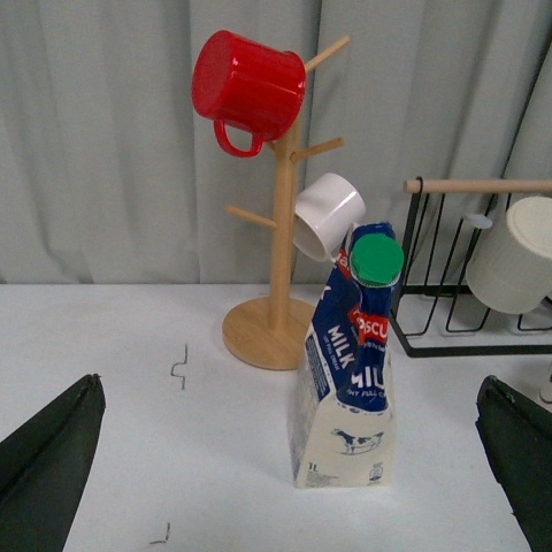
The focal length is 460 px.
The green cap lies roughly 182 mm from the fingertips.
The move that takes the tool tip to the cup located at (248, 85), in its own frame, is 2 mm to the left, 26 mm up and 294 mm forward.
